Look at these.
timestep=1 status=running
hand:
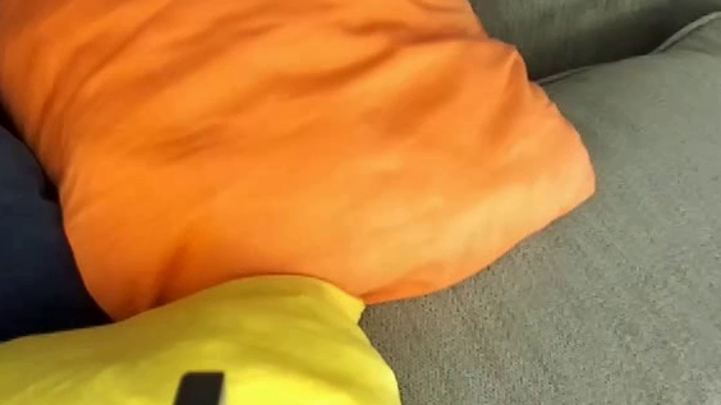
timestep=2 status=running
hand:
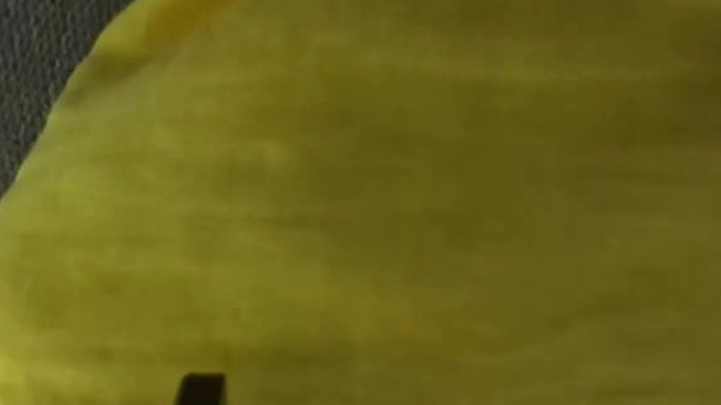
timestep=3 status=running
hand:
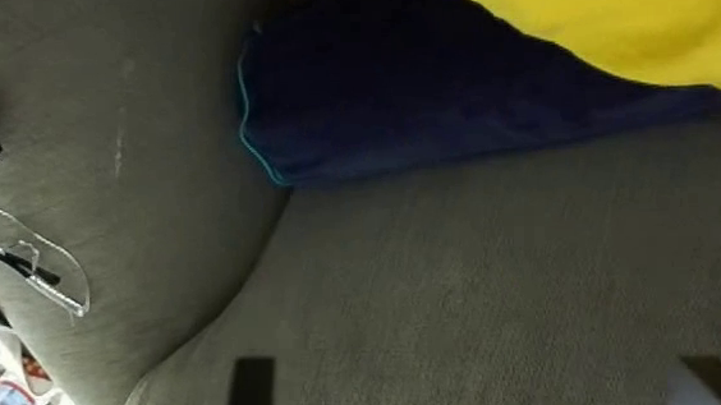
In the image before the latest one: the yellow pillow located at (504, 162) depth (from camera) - 18.4 cm
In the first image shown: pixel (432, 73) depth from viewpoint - 69.7 cm
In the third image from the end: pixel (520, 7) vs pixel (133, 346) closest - pixel (133, 346)
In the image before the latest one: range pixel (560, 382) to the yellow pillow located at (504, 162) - 4.3 cm
